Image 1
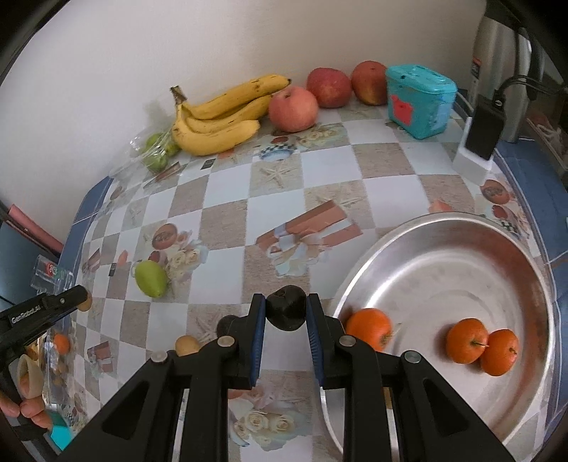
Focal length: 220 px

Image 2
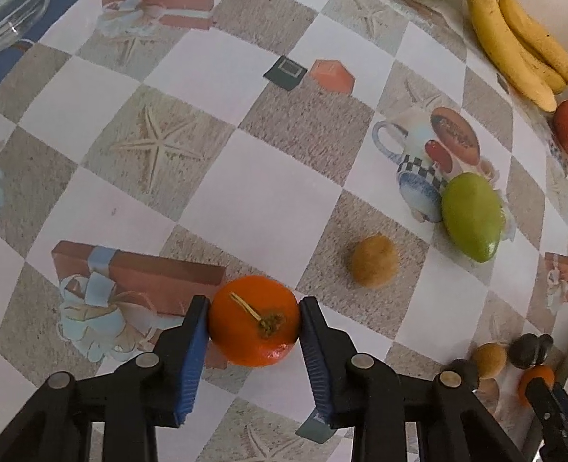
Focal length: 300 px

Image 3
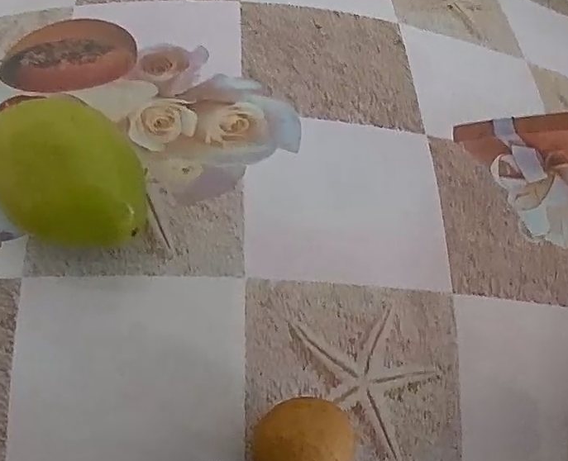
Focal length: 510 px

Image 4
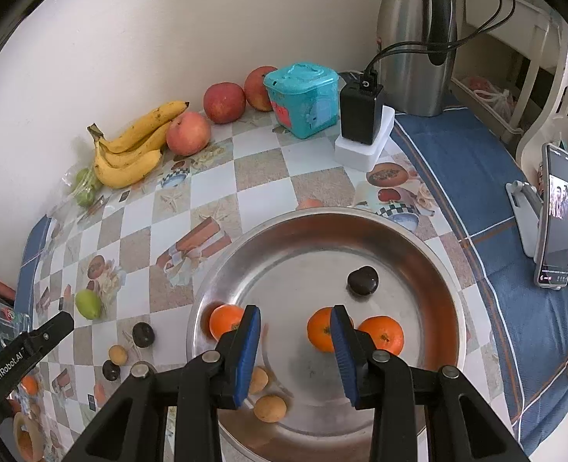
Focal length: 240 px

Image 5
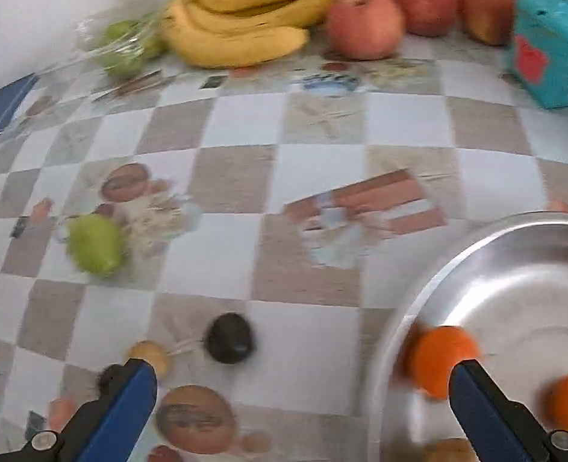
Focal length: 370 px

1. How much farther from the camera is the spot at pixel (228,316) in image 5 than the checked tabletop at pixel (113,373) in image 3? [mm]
67
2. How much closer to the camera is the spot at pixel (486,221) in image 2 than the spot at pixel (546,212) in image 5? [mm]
27
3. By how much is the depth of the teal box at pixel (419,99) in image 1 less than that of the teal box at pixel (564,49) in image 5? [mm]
26
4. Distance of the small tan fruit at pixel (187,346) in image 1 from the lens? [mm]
174
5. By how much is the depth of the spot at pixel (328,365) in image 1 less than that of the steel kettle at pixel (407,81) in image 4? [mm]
204
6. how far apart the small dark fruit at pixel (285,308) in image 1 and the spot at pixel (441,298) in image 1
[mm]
136
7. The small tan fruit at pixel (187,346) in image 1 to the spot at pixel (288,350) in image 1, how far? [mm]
95
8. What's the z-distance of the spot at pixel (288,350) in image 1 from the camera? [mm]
168
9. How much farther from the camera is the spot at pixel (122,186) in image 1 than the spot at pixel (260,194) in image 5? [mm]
151
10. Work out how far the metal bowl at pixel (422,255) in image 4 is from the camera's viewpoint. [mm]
175
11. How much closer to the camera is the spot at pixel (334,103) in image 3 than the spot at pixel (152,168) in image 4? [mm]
161
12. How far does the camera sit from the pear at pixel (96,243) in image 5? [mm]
228
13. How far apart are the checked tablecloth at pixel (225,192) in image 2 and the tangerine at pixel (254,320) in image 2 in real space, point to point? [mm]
72
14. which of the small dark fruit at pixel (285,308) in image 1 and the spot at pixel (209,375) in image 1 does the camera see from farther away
small dark fruit at pixel (285,308) in image 1
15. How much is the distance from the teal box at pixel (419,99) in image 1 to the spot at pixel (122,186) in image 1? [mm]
593
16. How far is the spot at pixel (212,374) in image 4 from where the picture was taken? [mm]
66
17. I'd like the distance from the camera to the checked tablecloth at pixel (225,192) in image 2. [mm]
148
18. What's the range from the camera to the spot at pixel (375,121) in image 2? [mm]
176
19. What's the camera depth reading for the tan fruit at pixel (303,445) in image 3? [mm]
108
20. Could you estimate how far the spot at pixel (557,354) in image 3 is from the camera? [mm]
155
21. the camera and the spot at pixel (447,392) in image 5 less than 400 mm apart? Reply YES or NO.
YES
